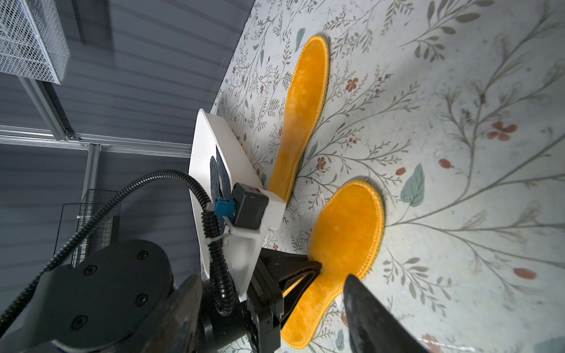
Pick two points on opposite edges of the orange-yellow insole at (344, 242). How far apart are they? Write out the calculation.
Physical size ≈ 16.8 cm
Edge pixels: (319, 321), (364, 181)
Size in the image = √((364 - 319)² + (321 - 181)²) = 147 px
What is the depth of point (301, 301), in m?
0.260
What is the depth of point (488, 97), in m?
0.128
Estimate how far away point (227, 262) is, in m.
0.174
